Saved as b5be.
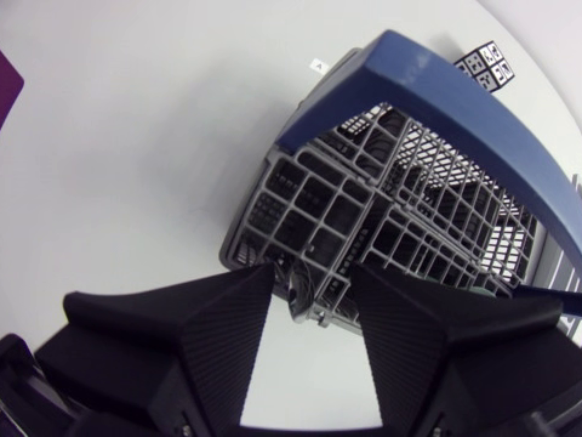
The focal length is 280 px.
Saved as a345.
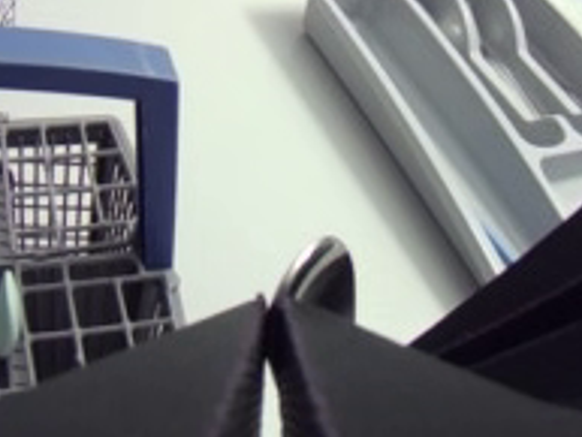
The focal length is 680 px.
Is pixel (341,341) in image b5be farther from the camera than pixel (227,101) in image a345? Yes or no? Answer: no
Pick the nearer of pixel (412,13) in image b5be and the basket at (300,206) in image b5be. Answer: the basket at (300,206) in image b5be
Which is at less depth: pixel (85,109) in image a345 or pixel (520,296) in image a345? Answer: pixel (520,296) in image a345
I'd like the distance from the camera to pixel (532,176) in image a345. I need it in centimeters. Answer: 46.9 cm
